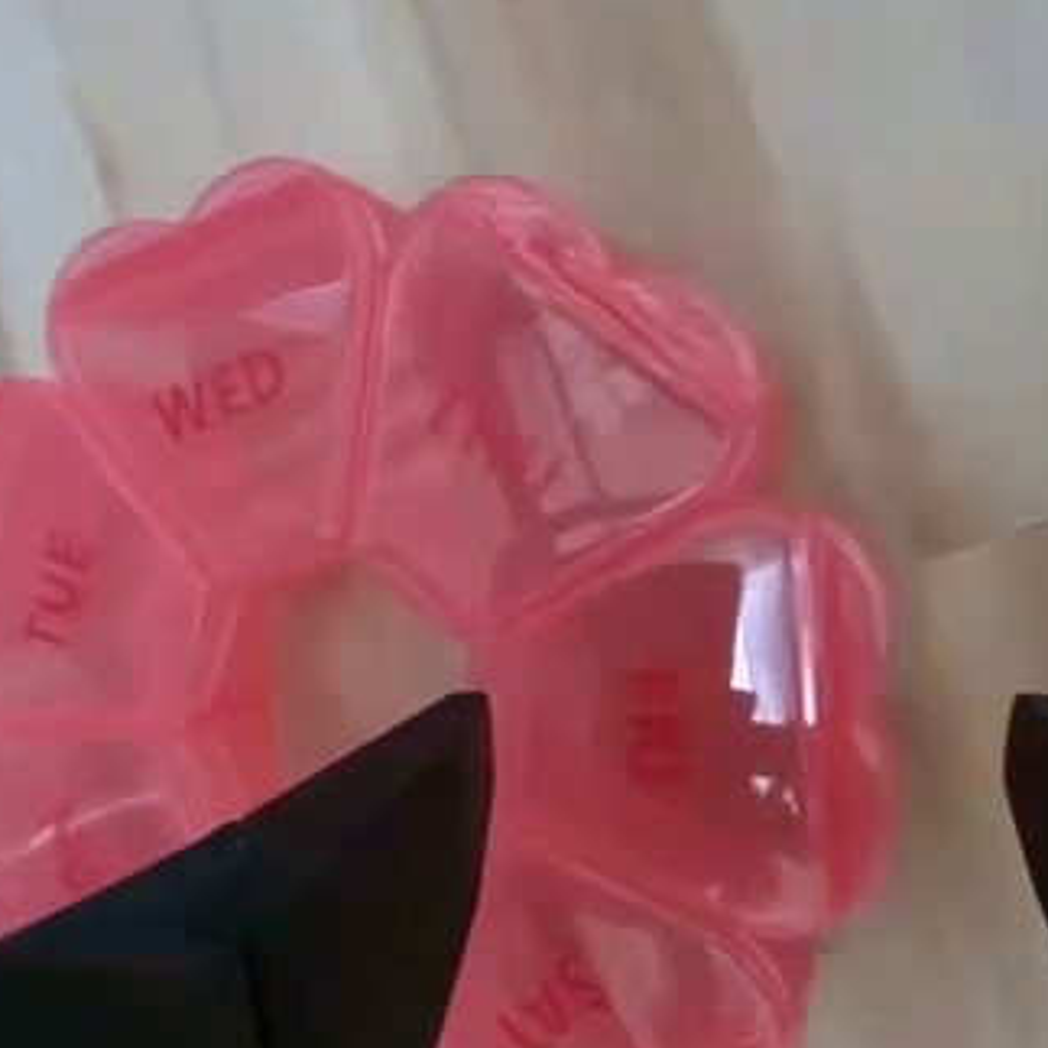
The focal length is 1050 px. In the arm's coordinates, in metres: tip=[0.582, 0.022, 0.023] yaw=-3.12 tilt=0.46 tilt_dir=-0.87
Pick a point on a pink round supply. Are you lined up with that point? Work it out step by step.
Pink round supply: pixel (403, 575)
Going straight down, the gripper lands at: (759, 743)
Error right in the picture ≈ -0.041 m
Error up in the picture ≈ 0.017 m
Picture right, in the arm's axes = (cos(yaw), sin(yaw)) = (cos(-3.12), sin(-3.12)) = (-1.000, -0.022)
Picture up, in the arm's axes = (-sin(yaw), cos(yaw)) = (0.022, -1.000)
Move = error right * picture right + error up * picture up = -0.041 * (-1.000, -0.022) + 0.017 * (0.022, -1.000) = (0.041, -0.016) m
Target = tip + move = (0.582, 0.022) + (0.041, -0.016) = (0.623, 0.006) m
Length of the move = sqrt(0.041^2 + (-0.016)^2) = 0.044 m
Lined up (within 0.02 m)? 0.044 >= 0.02, so no
